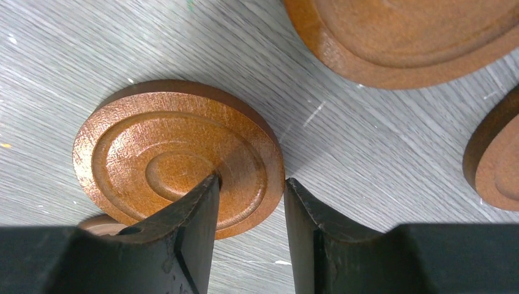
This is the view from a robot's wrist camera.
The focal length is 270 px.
Query: Operator question: is the reddish-brown coaster @ (175, 131) on the right of the gripper?
[a] Yes [b] No
Result: [b] No
